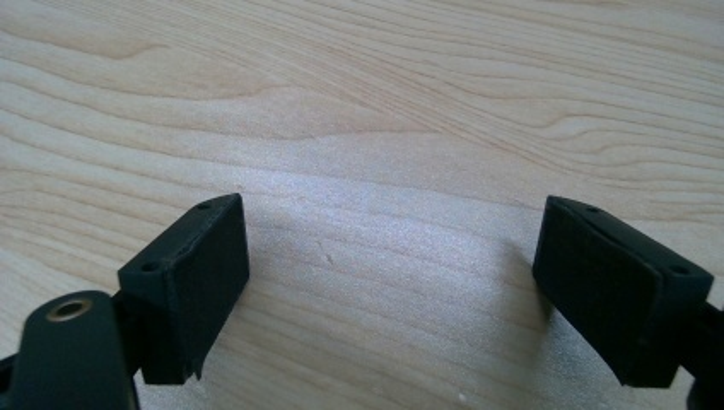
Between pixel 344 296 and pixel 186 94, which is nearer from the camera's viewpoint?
pixel 344 296

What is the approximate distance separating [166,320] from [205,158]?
0.07 meters

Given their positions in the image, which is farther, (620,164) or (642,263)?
(620,164)

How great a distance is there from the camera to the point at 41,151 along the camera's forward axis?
11.9cm

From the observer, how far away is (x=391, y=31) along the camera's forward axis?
14.7 cm

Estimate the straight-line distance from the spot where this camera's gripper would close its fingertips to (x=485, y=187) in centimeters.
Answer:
3.3

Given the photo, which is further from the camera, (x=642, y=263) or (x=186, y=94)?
(x=186, y=94)

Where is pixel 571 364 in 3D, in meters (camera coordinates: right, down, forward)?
(0.052, 0.039, 0.091)

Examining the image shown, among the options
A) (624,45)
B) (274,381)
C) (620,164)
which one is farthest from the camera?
(624,45)

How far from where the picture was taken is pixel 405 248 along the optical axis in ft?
0.34

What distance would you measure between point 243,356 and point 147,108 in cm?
9.1

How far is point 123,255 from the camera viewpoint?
0.10 meters

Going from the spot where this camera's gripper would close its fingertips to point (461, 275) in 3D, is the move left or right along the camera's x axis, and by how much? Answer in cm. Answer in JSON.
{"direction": "right", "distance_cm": 1.9}

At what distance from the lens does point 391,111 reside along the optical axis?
128 mm

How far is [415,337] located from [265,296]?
41mm

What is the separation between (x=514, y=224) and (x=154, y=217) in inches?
4.17

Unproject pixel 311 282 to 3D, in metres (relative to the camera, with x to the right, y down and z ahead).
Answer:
(-0.013, 0.021, 0.100)

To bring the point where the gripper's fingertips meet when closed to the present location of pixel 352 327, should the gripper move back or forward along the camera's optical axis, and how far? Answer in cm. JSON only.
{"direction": "back", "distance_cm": 1.7}

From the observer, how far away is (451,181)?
11.5 centimetres

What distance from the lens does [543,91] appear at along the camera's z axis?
0.435 ft

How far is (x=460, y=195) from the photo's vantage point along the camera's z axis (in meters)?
0.11

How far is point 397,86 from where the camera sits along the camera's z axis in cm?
13.3

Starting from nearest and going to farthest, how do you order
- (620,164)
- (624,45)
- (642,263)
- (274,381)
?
(642,263)
(274,381)
(620,164)
(624,45)

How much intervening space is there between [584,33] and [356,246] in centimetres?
12.9

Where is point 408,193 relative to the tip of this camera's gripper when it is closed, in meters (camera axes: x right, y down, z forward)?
(0.006, -0.012, 0.001)

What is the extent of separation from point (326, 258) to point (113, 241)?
0.202 ft

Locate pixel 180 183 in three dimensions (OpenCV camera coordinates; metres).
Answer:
(-0.056, -0.007, 0.114)
